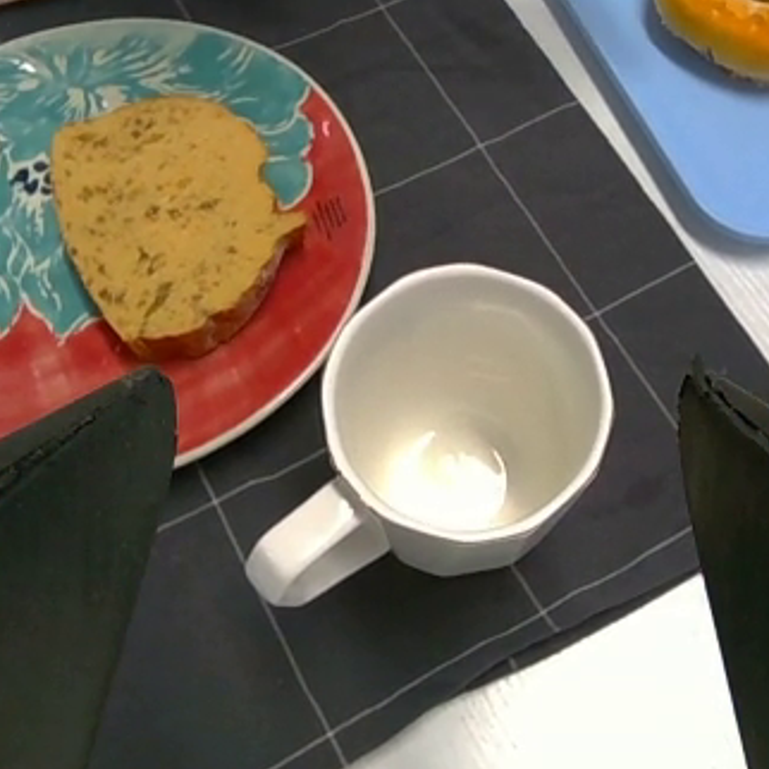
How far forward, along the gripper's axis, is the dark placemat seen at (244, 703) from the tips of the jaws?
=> 1.1 cm.
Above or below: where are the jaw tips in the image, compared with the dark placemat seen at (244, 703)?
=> Above.
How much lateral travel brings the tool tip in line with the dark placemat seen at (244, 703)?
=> Left 7.1 cm.
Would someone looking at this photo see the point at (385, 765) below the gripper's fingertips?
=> Yes.
